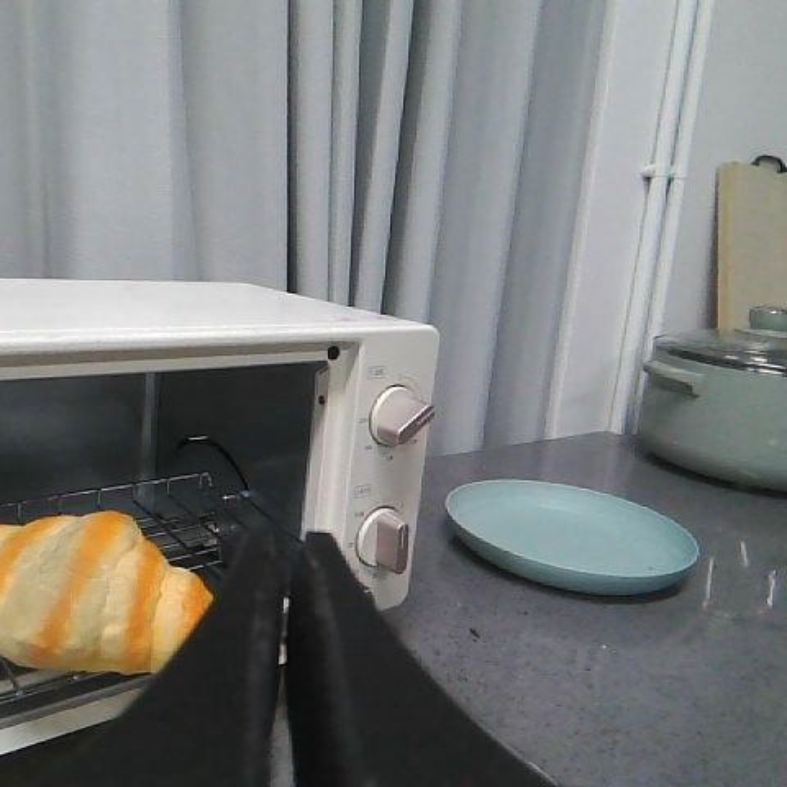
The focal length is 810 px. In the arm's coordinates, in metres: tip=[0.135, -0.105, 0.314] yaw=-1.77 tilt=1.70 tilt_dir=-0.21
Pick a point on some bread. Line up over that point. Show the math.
Bread: pixel (53, 591)
Spot straight below the gripper: below the picture
Error right in the picture ~ -0.096 m
Error up in the picture ~ 0.205 m
Picture right, in the arm's axes = (cos(yaw), sin(yaw)) = (cos(-1.77), sin(-1.77)) = (-0.198, -0.980)
Picture up, in the arm's axes = (-sin(yaw), cos(yaw)) = (0.980, -0.198)
Move = error right * picture right + error up * picture up = -0.096 * (-0.198, -0.980) + 0.205 * (0.980, -0.198) = (0.220, 0.053) m
New position = tip + move = (0.135, -0.105) + (0.220, 0.053) = (0.355, -0.052) m
Length of the move = sqrt(0.220**2 + 0.053**2) = 0.226 m
Lined up before the move (within 0.02 m)? 0.226 >= 0.02, so no
